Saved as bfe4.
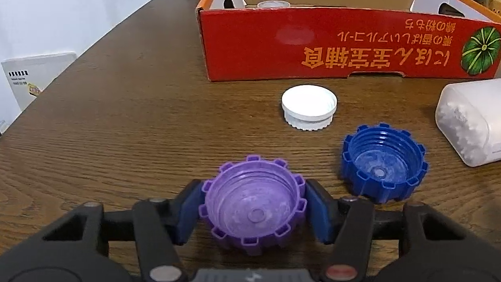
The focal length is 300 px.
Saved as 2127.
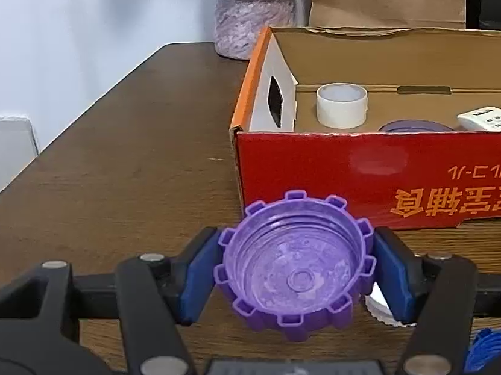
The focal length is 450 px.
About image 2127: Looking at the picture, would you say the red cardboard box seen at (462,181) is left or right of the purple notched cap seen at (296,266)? Right.
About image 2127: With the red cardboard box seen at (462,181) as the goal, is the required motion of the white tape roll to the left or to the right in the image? Right.
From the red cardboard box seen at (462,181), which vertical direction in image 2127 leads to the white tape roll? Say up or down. Up.
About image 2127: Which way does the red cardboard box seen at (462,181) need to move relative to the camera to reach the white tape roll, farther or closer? Farther.
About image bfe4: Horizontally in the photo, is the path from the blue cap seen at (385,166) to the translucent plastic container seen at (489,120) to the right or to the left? Right.
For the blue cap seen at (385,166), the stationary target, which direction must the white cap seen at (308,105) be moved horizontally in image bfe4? Right.
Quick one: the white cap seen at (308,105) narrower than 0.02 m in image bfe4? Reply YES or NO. NO.
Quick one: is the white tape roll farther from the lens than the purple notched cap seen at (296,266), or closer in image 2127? Farther.
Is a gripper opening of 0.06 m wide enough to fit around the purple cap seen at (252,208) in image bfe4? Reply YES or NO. YES.
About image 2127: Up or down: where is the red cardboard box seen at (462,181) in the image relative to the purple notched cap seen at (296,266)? Up.
